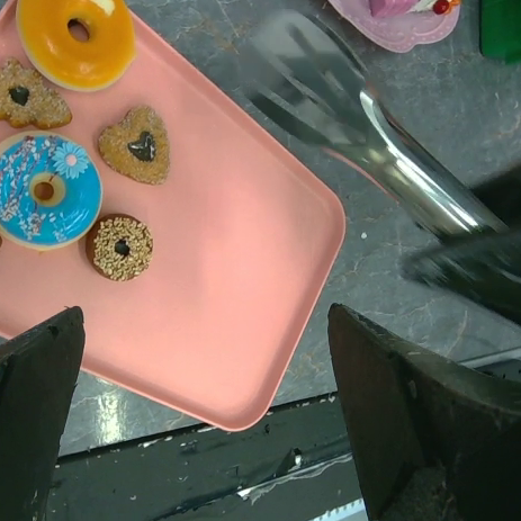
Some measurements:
A box must be placed so both the blue iced donut seen at x=42, y=194 and the brown cookie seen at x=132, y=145 are to its right in the image. Which one should it sit just beside, the brown cookie or the blue iced donut seen at x=42, y=194?
Answer: The blue iced donut
Reading the picture like a line of English text, which of the blue iced donut seen at x=42, y=194 or the brown cookie would you reach first?
Answer: The blue iced donut
If the robot collected items in top-down order as shown in the photo, which of the orange donut seen at x=89, y=64 or the brown cookie would be collected earlier?
Answer: The orange donut
If y coordinates were measured upward from the bottom edge of the photo, which of the sesame donut seen at x=119, y=243 or the orange donut seen at x=89, y=64 would have the larger y?
Answer: The orange donut
